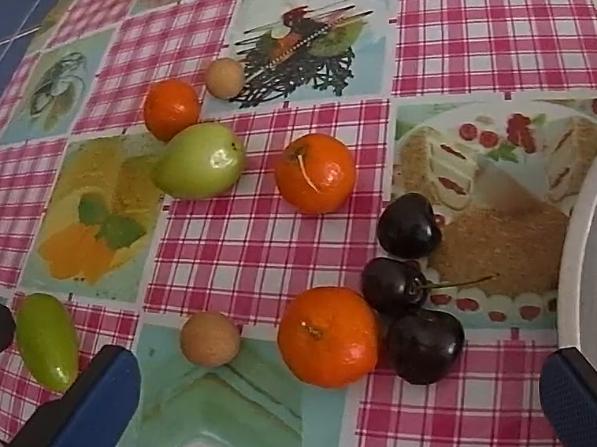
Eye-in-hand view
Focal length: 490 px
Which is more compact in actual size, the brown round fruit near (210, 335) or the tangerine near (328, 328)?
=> brown round fruit
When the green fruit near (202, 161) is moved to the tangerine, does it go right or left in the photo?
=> right
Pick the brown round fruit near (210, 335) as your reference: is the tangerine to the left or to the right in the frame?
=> right
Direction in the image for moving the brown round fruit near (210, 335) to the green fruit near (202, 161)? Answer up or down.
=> up
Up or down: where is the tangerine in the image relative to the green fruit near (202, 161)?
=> down
